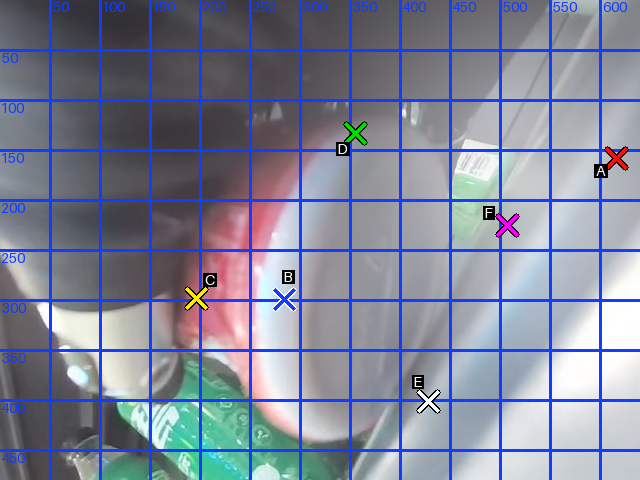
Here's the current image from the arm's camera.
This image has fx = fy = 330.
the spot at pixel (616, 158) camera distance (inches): 1.8
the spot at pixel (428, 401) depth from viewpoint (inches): 2.5
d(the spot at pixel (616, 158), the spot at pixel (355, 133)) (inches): 1.5
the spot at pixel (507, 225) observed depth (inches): 2.7
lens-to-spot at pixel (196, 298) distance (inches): 2.6
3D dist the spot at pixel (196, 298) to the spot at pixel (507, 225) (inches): 2.6
